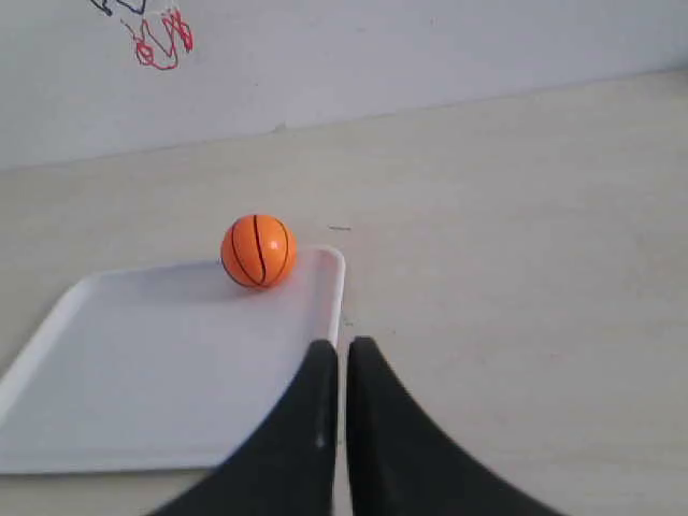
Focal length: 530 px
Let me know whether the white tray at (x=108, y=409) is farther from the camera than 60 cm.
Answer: No
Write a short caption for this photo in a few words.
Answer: Toy basketball on a tabletop
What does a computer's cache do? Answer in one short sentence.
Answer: It keeps recently or often used data close at hand so it can be reached faster.
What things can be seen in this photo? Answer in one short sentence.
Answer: There is an orange ball with black lines, a shallow white tray, a pale wooden-looking surface, a white wall or board with red and dark scribbles, and dark gripper fingers.
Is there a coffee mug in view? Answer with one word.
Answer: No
